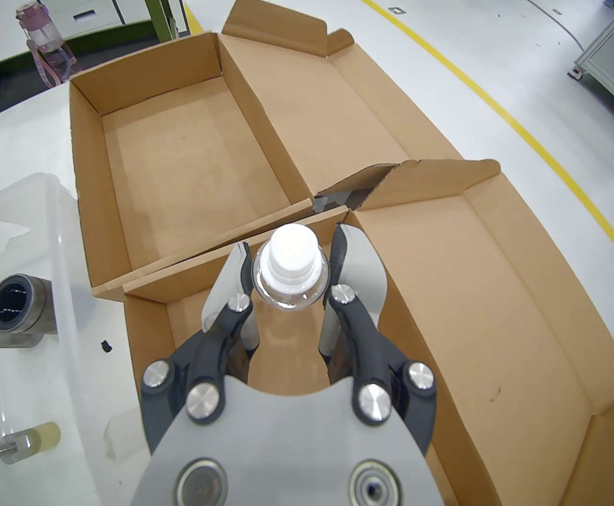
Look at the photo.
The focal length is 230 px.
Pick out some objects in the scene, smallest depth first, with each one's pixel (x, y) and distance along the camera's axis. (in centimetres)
1. brown cardboard box: [521, 358], 20.5 cm
2. brown cardboard box: [183, 148], 31.6 cm

